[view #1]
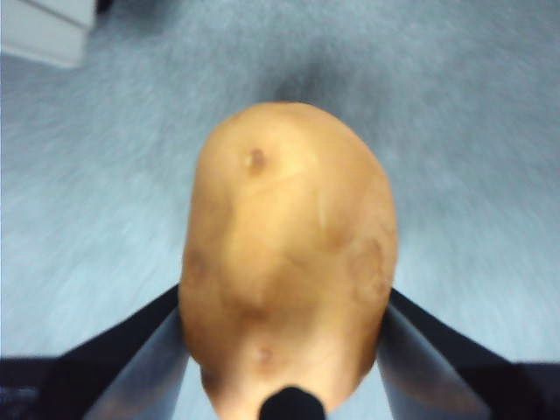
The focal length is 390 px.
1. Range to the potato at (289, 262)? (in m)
0.079 m
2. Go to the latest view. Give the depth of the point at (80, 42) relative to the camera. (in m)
0.109 m
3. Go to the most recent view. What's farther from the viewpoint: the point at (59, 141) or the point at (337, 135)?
the point at (59, 141)
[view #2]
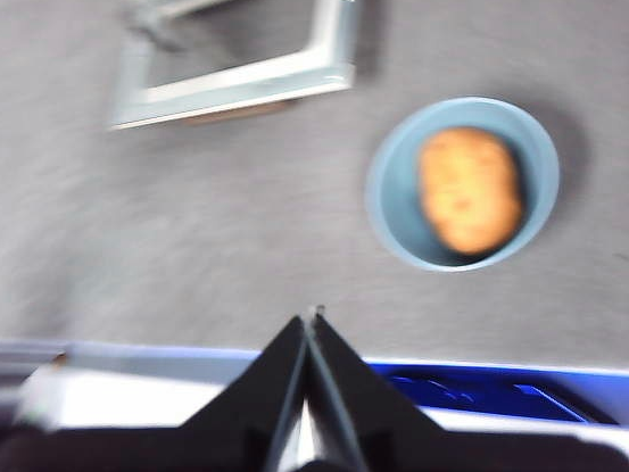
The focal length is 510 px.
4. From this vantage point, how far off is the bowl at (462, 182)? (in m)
0.335 m
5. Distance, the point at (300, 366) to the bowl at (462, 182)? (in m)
0.257 m
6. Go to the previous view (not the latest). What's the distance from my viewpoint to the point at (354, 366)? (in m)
0.090 m
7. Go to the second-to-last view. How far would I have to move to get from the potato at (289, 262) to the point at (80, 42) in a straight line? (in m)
0.086 m
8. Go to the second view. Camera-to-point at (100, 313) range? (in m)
0.579 m
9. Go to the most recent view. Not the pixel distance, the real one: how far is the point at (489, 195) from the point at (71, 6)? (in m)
0.702 m
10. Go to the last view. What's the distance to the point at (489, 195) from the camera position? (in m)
0.331 m
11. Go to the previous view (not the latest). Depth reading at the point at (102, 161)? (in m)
0.160 m
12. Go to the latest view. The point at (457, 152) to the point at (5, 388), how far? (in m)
0.600 m
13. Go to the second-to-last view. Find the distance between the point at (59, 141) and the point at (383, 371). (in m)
0.148 m
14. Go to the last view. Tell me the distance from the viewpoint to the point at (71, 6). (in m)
0.749 m
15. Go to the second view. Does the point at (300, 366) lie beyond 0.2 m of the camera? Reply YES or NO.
NO
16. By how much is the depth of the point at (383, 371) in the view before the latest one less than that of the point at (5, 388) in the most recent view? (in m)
0.511 m
